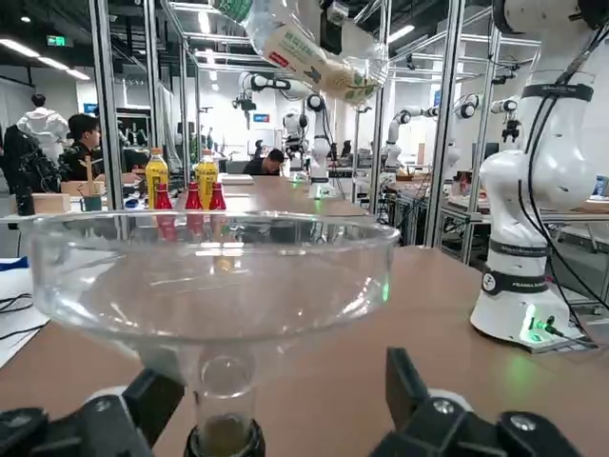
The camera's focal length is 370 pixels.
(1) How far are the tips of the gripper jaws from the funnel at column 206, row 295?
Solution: About 7.7 cm.
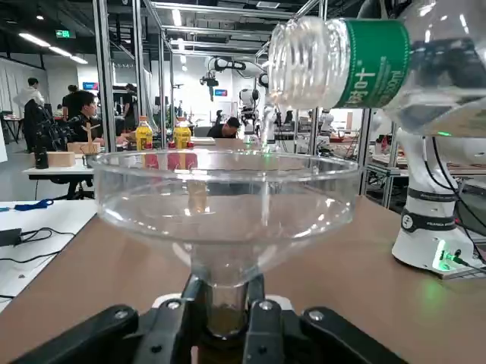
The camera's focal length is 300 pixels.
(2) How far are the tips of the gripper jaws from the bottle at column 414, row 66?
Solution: About 19.6 cm.
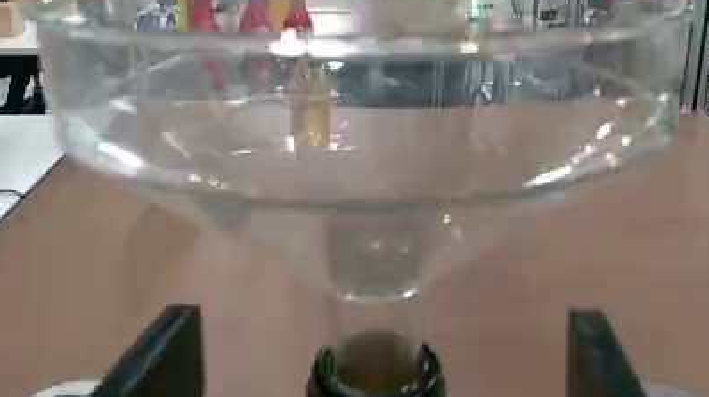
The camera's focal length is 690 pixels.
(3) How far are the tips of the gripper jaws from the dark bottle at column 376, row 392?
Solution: About 1.8 cm.
